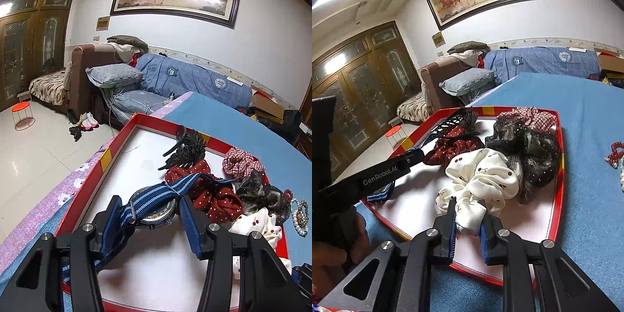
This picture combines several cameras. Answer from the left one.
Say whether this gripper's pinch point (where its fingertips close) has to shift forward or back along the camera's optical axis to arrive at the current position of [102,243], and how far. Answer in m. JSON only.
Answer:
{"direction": "back", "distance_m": 0.066}

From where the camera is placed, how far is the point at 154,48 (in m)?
1.70

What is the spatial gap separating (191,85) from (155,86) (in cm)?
43.6

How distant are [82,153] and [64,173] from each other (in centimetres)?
28.2

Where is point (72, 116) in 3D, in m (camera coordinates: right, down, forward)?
(-1.039, -0.507, 1.586)

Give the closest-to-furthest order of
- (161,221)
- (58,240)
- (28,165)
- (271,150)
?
1. (58,240)
2. (161,221)
3. (271,150)
4. (28,165)

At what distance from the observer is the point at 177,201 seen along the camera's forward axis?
0.12 metres

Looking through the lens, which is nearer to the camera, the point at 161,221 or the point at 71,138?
the point at 161,221

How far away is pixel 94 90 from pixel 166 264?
176.4 cm

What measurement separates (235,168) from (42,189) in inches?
50.37

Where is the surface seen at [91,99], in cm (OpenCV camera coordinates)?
(-77.0, -69.1, 156.2)

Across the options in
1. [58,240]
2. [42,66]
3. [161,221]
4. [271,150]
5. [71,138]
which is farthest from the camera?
[42,66]

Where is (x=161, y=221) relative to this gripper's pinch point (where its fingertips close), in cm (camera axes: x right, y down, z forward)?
(0.9, 1.2, -2.4)

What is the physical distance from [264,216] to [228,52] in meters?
1.99

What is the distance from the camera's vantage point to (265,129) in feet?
1.78

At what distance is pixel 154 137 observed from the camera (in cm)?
25.6

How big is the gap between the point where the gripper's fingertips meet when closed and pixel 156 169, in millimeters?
73

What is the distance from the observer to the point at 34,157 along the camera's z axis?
1105 mm

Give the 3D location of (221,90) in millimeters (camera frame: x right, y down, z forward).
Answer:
(729, -723, 1395)

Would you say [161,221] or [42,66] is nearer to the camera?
[161,221]

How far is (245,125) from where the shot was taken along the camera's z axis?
1.588 ft

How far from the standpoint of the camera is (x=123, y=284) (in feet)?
0.29

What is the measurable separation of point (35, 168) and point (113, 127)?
987 millimetres

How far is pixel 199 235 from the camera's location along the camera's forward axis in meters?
0.07

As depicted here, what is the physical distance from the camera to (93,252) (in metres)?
0.06

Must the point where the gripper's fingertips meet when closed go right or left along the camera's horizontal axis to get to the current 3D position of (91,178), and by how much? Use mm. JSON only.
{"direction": "left", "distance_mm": 61}

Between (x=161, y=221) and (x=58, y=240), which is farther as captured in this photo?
(x=161, y=221)
